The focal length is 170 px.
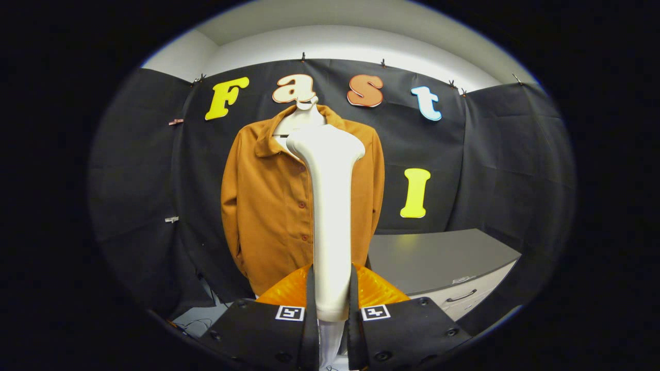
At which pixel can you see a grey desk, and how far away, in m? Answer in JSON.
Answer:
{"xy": [439, 257], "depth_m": 0.367}

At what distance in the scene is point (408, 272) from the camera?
1.068 feet

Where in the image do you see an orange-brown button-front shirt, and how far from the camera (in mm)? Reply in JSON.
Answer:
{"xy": [267, 201], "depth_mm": 407}

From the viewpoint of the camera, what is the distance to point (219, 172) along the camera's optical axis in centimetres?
74.7

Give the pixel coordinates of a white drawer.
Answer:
(468,296)

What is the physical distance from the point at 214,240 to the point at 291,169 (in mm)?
851

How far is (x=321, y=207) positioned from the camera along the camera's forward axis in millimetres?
123

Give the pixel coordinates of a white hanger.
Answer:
(306, 107)

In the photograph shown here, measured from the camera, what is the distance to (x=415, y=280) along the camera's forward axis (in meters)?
0.291

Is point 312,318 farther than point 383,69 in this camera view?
No

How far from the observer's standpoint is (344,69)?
28.10 inches

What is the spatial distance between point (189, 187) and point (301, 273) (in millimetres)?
1057

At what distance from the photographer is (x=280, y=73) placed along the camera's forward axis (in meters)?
0.698

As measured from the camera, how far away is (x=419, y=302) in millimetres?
62

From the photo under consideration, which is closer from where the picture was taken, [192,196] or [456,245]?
[456,245]

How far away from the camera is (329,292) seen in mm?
102

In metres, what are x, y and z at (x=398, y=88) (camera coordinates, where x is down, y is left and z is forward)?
(-0.681, -0.366, 0.735)

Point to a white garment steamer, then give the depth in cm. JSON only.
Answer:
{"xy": [330, 206], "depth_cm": 12.2}

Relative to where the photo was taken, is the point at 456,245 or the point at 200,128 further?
the point at 200,128

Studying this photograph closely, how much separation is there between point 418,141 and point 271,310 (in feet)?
3.193

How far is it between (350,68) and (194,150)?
3.480 ft

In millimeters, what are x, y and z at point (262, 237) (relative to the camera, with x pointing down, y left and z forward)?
(140, 193, 413)
